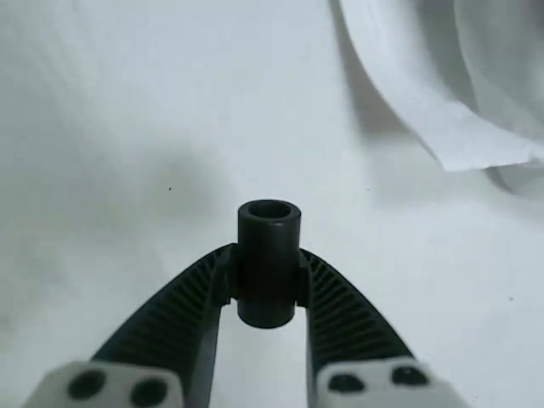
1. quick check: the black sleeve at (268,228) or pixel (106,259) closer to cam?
The black sleeve at (268,228)
